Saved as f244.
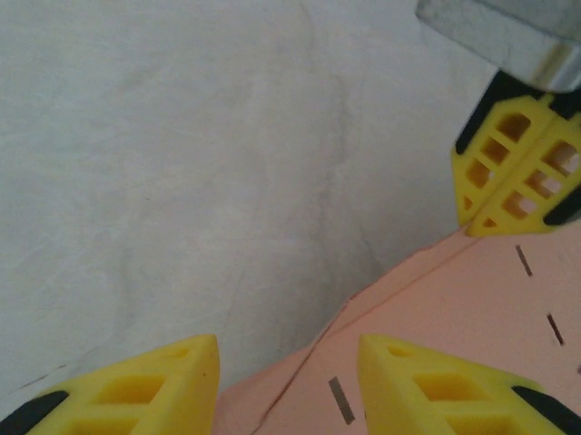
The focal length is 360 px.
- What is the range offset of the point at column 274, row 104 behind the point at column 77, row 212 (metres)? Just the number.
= 0.071
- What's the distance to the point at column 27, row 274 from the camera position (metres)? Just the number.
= 0.174
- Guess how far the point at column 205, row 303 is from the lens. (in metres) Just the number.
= 0.187
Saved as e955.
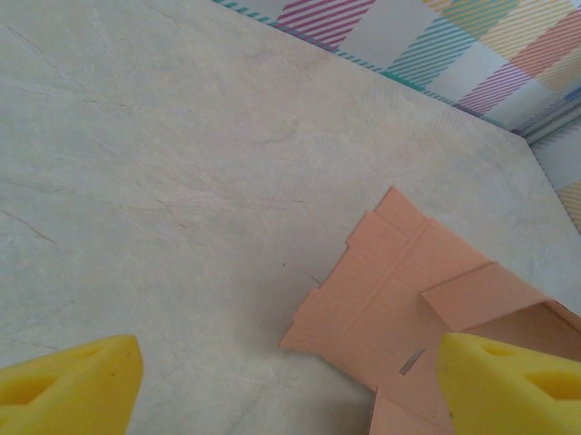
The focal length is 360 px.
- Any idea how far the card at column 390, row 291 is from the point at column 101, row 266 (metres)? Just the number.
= 0.144
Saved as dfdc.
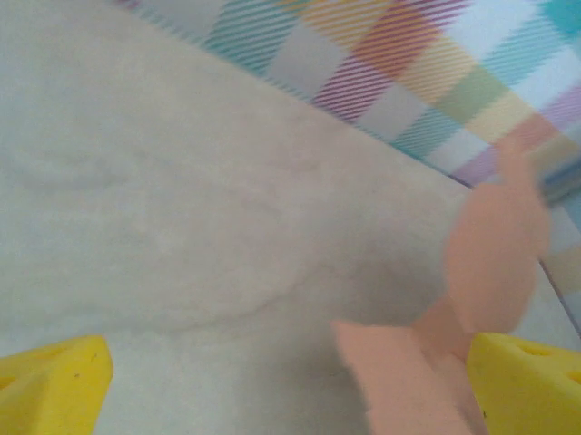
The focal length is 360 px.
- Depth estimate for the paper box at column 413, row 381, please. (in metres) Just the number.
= 0.224
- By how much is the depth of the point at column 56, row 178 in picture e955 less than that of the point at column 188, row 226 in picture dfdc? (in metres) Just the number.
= 0.116
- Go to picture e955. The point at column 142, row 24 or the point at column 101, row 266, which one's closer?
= point at column 101, row 266
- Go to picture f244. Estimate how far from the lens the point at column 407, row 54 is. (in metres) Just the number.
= 0.334
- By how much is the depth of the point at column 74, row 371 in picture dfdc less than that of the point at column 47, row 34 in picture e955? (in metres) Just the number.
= 0.125
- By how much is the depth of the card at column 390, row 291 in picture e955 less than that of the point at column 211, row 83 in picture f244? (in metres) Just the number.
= 0.074
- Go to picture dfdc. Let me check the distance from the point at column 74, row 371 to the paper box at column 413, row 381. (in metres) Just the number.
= 0.206
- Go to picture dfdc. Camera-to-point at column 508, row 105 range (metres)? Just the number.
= 0.592
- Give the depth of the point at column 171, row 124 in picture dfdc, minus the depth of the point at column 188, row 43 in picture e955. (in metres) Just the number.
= 0.065
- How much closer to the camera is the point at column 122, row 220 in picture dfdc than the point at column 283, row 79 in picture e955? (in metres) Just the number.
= 0.060
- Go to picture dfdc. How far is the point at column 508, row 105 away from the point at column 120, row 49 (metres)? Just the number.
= 0.590
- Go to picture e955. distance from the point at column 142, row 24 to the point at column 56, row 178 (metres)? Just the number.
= 0.142
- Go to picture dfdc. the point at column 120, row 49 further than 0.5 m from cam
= no
